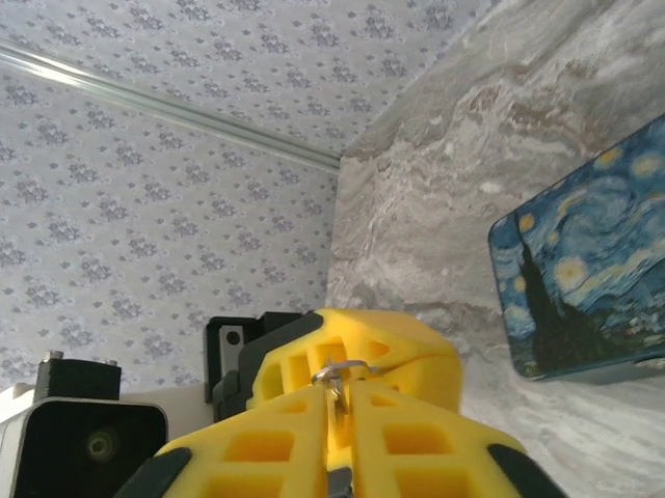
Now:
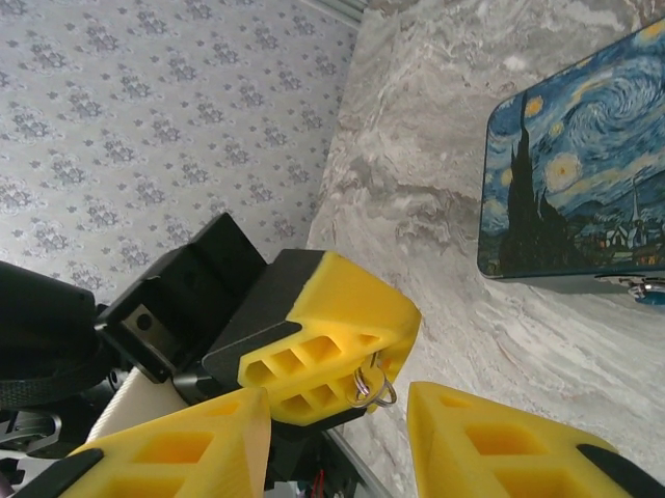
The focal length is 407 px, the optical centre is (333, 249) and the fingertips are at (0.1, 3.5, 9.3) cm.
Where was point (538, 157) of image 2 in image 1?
[544, 263]
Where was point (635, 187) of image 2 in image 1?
[640, 278]
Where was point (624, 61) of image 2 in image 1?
[593, 181]
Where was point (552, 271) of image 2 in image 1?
[592, 364]
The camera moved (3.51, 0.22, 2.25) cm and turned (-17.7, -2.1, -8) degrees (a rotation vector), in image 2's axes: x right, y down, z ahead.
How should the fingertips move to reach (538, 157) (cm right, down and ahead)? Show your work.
Same point in image 1: (544, 263)
Lens distortion: small
With the camera's turn undone = (544, 263) rotated by (17.7, 2.1, 8) degrees = (574, 166)
Shift in x = 574 - 538 = 36 px
Pixels from centre = 574 - 333 = 241 px
Depth = (focal length * move right - pixels from centre * move ahead) / shift = (407 * 3.51 - 241 * 2.25) / 36 = (1428.57 - 542.25) / 36 = 886.32 / 36 = 24.6 cm
Right of the camera = (x - centre x) * depth / focal length = (538 - 333) * 24.6 / 407 = 12.4 cm
Down from the camera = (y - centre y) * depth / focal length = (157 - 249) * 24.6 / 407 = -5.6 cm
From the fingertips = (right, down, depth) - fingertips = (12.4, -5.6, 24.6) - (0.1, 3.5, 9.3) = (12.3, -9.1, 15.3) cm
If I closed now, would that point be between the fingertips? no
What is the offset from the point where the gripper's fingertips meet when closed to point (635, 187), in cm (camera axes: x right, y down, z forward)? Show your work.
Same point in image 1: (640, 278)
Lens distortion: small
With the camera's turn undone = (640, 278) rotated by (17.7, 2.1, 8) degrees = (669, 196)
Shift in x = 669 - 635 = 34 px
Pixels from centre = 669 - 333 = 336 px
Depth = (focal length * move right - pixels from centre * move ahead) / shift = (407 * 3.51 - 336 * 2.25) / 34 = (1428.57 - 756) / 34 = 672.57 / 34 = 19.8 cm
Right of the camera ~ 14.9 cm
Down from the camera ~ -3.1 cm
From the fingertips = (right, down, depth) - fingertips = (14.9, -3.1, 19.8) - (0.1, 3.5, 9.3) = (14.8, -6.6, 10.5) cm
If I closed now, would that point be between the fingertips? no
